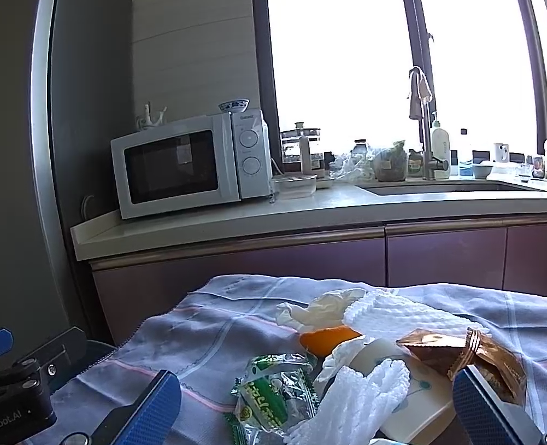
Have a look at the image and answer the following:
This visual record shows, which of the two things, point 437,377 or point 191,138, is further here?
point 191,138

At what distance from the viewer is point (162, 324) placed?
41.4 cm

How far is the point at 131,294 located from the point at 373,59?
4.196ft

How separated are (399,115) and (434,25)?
20.66 inches

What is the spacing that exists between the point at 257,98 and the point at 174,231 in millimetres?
711

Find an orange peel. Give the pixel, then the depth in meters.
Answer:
(329, 339), 0.302 meters

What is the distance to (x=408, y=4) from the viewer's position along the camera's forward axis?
1221mm

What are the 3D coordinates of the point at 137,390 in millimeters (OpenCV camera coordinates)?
(-143, 161, 288)

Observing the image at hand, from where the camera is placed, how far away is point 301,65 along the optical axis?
51.56 inches

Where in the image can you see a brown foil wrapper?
(465, 354)

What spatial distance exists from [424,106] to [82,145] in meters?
1.112

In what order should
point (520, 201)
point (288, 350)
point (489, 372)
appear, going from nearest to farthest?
point (489, 372), point (288, 350), point (520, 201)

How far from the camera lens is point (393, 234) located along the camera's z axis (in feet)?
2.346

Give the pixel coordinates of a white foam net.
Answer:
[339, 420]

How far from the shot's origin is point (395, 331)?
0.238m

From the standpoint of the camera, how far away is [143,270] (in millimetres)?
743

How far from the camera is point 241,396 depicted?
234 mm

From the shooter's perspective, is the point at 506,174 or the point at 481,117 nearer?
the point at 506,174

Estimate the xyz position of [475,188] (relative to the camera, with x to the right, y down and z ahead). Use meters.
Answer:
(0.753, -0.155, 1.107)

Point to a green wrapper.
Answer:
(274,399)

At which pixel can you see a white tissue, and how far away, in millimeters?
[324,305], 358 millimeters

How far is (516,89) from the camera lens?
1.294 meters
